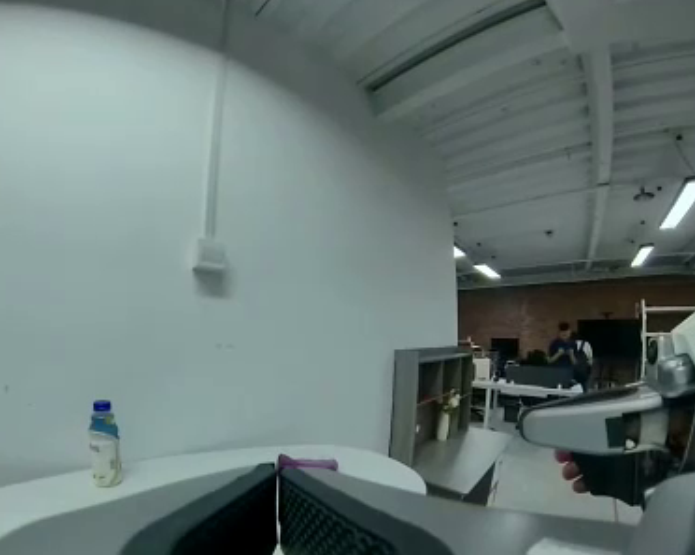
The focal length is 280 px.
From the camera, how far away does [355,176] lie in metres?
1.44

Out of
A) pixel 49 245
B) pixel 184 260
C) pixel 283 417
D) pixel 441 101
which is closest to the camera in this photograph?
pixel 49 245

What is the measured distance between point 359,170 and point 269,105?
1.821 feet

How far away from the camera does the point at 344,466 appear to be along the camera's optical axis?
681 millimetres

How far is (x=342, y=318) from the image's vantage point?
3.955ft

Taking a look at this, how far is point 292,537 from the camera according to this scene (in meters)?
0.08

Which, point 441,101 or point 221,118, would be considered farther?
point 441,101

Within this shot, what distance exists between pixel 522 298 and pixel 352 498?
677.6cm

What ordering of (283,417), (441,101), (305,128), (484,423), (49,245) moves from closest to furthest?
(49,245) < (283,417) < (305,128) < (441,101) < (484,423)

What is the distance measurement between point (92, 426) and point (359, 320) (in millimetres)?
1088

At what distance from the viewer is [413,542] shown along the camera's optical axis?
0.05 metres

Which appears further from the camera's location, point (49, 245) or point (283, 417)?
point (283, 417)

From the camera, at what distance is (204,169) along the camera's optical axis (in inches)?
32.34

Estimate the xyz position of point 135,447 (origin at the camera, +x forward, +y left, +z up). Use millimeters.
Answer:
(517, 546, -442)

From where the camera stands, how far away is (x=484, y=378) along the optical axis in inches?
142.70

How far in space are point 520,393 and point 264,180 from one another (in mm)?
3827

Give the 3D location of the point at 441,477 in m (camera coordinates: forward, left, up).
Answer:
(1.191, -0.514, -0.944)

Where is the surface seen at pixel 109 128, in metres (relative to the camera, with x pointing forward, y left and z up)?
(0.601, 0.639, 0.471)

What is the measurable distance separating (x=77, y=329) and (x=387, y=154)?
177.4cm

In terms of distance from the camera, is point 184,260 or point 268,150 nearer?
point 184,260

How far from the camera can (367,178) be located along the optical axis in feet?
4.95

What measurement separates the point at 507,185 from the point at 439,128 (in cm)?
132.6

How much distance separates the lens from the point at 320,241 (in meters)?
1.17
